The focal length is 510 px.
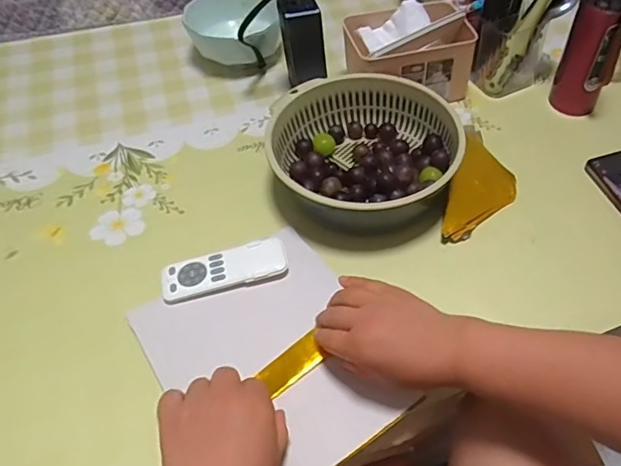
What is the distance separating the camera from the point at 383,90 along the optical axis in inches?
26.16

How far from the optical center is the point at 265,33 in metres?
0.786

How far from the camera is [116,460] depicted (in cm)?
50.4

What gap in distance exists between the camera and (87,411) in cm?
53.0

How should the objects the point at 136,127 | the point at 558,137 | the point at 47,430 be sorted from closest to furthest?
the point at 47,430, the point at 558,137, the point at 136,127

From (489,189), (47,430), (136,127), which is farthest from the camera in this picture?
(136,127)

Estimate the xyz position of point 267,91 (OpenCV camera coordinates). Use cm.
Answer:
(-5.8, -20.9, 78.0)

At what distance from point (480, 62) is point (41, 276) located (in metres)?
0.613

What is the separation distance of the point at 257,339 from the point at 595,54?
1.800ft

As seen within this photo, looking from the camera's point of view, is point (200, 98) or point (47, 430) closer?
point (47, 430)

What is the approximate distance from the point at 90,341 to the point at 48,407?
0.068 m

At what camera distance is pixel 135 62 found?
855 mm

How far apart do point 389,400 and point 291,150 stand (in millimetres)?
332

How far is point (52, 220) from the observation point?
25.97 inches

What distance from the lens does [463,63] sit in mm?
680

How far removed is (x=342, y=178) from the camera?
62.6 cm

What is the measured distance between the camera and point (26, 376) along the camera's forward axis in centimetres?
54.9

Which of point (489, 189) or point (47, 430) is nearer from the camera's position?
point (47, 430)

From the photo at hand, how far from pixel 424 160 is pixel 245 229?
23.1 centimetres

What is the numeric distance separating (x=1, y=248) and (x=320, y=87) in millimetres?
402

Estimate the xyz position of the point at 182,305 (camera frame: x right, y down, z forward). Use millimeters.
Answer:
(-123, 72, 548)

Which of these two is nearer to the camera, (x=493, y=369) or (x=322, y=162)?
(x=493, y=369)

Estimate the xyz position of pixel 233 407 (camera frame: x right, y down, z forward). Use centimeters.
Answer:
(-5.3, 12.6, 39.1)
